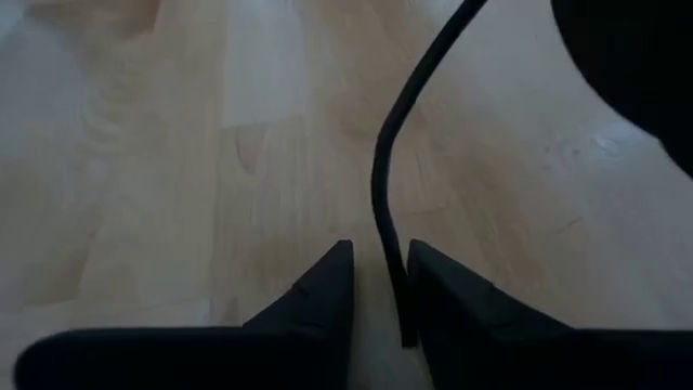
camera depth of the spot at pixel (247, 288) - 105 millimetres.
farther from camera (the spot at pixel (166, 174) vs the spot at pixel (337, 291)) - The spot at pixel (166, 174).
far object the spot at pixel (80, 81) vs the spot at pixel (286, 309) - The spot at pixel (80, 81).
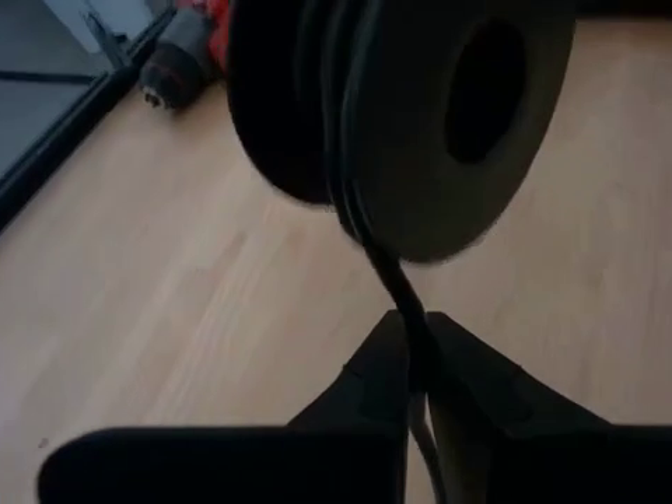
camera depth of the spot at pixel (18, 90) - 2263 millimetres.
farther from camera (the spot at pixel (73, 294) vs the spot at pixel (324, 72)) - The spot at pixel (73, 294).
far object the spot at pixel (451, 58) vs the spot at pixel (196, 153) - The spot at pixel (196, 153).
